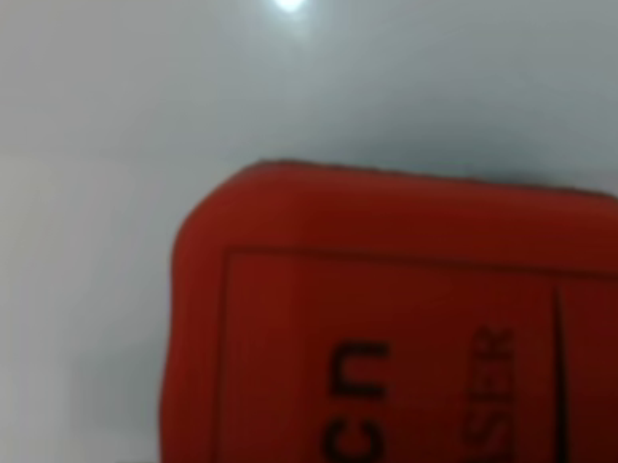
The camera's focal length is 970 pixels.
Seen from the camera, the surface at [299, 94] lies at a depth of 15 cm.
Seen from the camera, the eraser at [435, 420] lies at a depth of 10 cm.
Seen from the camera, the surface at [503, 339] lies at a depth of 10 cm.
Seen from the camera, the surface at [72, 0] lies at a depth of 15 cm.
